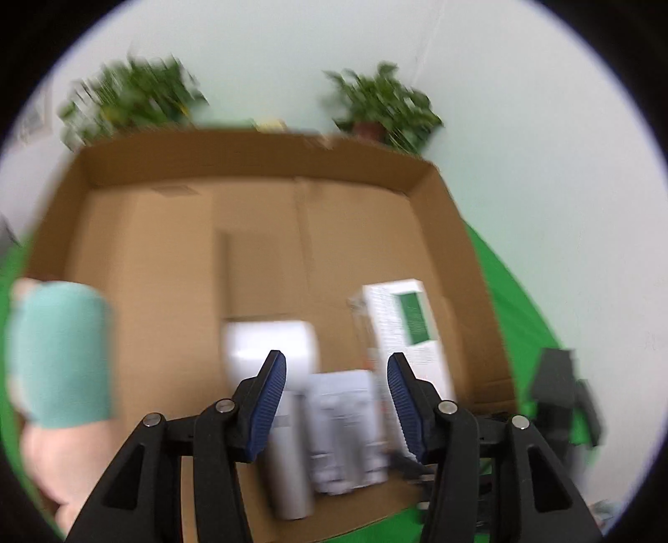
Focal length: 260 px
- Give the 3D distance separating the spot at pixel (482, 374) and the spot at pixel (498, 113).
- ~770 mm
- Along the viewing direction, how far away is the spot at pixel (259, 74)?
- ~728 mm
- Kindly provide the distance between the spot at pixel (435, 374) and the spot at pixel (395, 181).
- ~244 mm
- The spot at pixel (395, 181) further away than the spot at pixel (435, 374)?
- yes
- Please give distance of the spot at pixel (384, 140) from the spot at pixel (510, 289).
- ~758 mm
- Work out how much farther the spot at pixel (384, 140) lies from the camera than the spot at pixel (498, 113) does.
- ~377 mm
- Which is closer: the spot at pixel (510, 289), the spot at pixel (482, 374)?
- the spot at pixel (482, 374)
